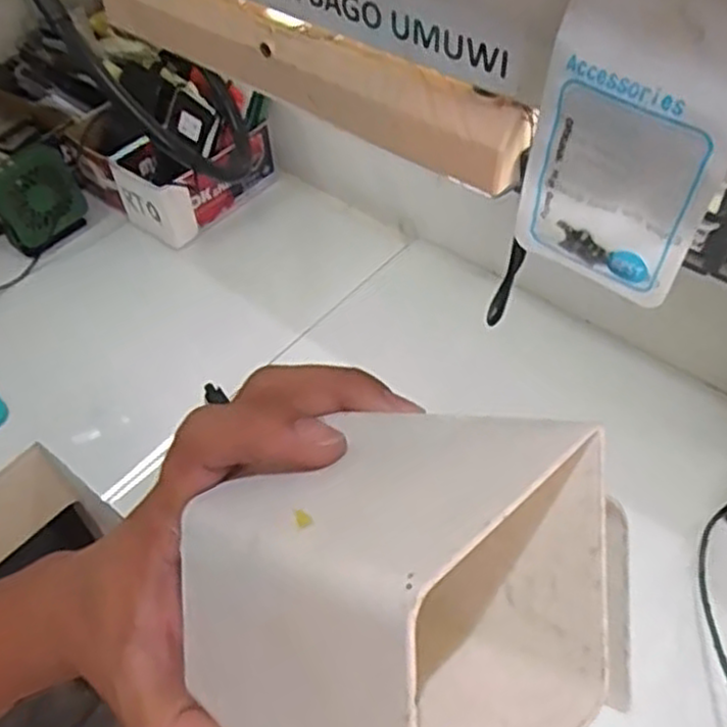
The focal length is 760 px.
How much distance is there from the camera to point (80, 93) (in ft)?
3.10

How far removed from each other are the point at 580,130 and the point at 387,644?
253mm

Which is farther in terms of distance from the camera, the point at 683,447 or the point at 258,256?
the point at 258,256

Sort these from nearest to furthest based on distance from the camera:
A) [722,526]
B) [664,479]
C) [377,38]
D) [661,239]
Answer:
[661,239]
[377,38]
[722,526]
[664,479]

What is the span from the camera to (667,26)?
275mm

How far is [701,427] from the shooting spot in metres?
0.78

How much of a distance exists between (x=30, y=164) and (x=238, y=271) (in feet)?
0.91

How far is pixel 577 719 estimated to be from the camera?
156mm

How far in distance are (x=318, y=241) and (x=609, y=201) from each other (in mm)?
633

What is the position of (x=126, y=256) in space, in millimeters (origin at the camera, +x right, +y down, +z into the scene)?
(-301, -135, 952)

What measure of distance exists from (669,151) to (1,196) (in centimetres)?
82.0

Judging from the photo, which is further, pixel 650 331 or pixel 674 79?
pixel 650 331

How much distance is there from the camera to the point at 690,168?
296 mm

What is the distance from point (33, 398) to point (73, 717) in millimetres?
785

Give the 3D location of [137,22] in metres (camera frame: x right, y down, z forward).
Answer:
(-0.145, -0.218, 0.483)

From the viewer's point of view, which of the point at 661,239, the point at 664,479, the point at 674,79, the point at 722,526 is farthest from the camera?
the point at 664,479

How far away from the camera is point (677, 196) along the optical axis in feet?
1.01

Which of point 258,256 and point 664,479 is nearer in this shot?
point 664,479

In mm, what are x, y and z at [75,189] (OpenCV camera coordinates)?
(-356, -215, 926)

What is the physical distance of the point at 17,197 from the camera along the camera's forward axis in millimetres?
892

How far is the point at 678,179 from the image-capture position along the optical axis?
30.2cm

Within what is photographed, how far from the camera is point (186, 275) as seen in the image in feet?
3.03

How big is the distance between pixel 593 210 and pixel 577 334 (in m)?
0.53
